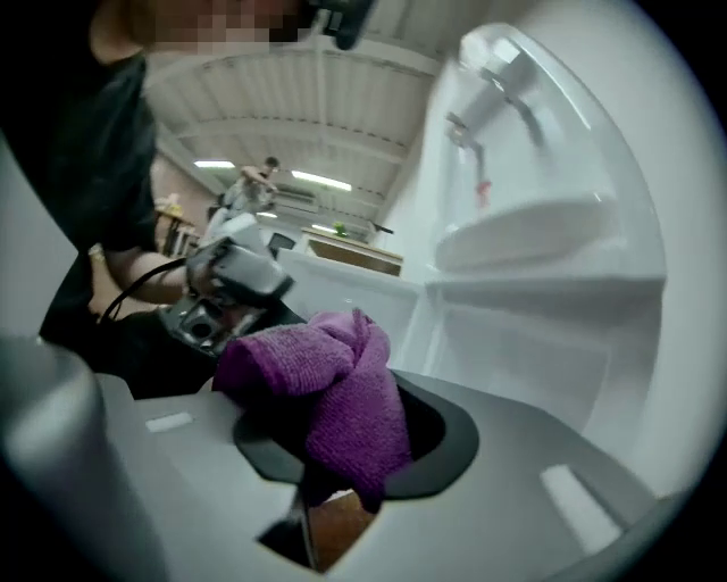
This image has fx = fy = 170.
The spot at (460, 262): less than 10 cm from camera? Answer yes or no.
No.
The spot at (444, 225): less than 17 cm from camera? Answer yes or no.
No.
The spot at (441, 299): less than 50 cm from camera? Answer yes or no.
Yes.
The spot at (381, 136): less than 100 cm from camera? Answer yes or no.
No.
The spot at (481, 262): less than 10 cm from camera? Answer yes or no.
No.
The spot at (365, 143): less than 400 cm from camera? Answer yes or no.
Yes.
